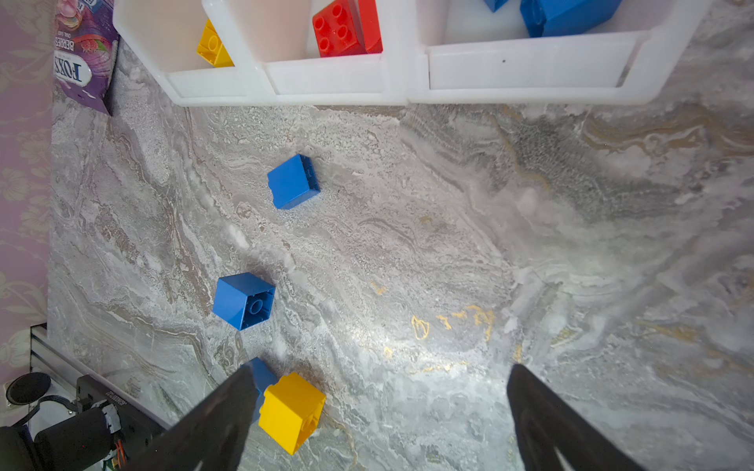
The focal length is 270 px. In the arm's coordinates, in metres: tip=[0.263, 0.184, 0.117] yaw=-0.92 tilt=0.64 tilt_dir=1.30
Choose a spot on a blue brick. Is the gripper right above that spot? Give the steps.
Blue brick: pixel (291, 180)
Where the gripper would land: (436, 308)
Offset right in the image ≈ -0.117 m
Offset up in the image ≈ 0.092 m
Image right, in the arm's axes = (cos(yaw), sin(yaw)) = (cos(-0.92), sin(-0.92)) = (0.606, -0.796)
Image up, in the arm's axes = (-sin(yaw), cos(yaw)) = (0.796, 0.606)
Move = offset right × image right + offset up × image up = -0.117 × (0.606, -0.796) + 0.092 × (0.796, 0.606) = (0.002, 0.149) m
Target = tip + move = (0.263, 0.184) + (0.002, 0.149) = (0.265, 0.333) m
Length of the move = √(0.002² + 0.149²) = 0.149 m
Lined up (within 0.02 m)? 0.149 ≥ 0.02, so no
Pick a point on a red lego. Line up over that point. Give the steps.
Red lego: pixel (333, 20)
Where the gripper would land: (436, 308)
Offset right in the image ≈ -0.070 m
Offset up in the image ≈ 0.199 m
Image right, in the arm's axes = (cos(yaw), sin(yaw)) = (cos(-0.92), sin(-0.92)) = (0.606, -0.796)
Image up, in the arm's axes = (-sin(yaw), cos(yaw)) = (0.796, 0.606)
Move = offset right × image right + offset up × image up = -0.070 × (0.606, -0.796) + 0.199 × (0.796, 0.606) = (0.116, 0.176) m
Target = tip + move = (0.263, 0.184) + (0.116, 0.176) = (0.379, 0.360) m
Length of the move = √(0.116² + 0.176²) = 0.211 m
Lined up before the move (within 0.02 m)? 0.211 ≥ 0.02, so no
